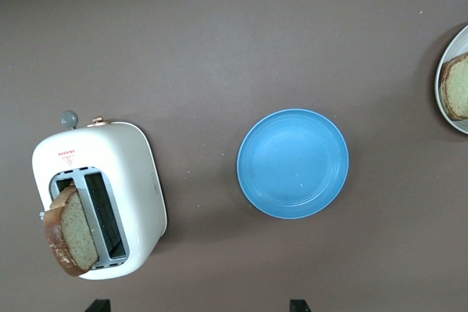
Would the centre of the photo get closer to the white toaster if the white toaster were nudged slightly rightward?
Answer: yes
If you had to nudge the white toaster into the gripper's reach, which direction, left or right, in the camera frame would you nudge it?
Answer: right
